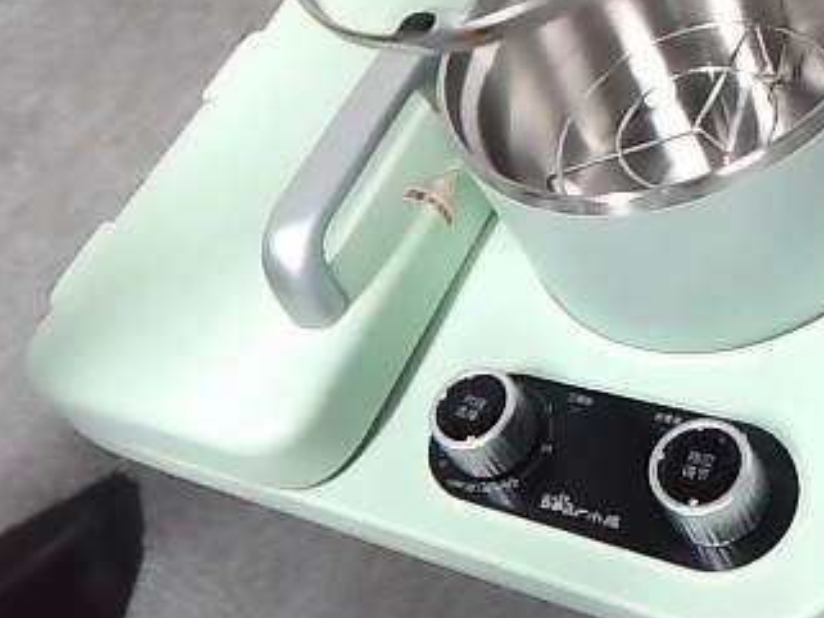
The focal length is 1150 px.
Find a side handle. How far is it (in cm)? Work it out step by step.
Location: (301, 278)
Edges: (290, 313), (382, 52)
Span in pixels = √((382 − 290)² + (313 − 52)²) = 277 px
Physical span ≈ 10.8 cm
Distance = focal length × physical span / span in pixels = 1150 × 10.8 / 277 = 44.8 cm
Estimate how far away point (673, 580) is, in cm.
35.0
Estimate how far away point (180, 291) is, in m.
0.468
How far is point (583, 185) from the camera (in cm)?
39.0
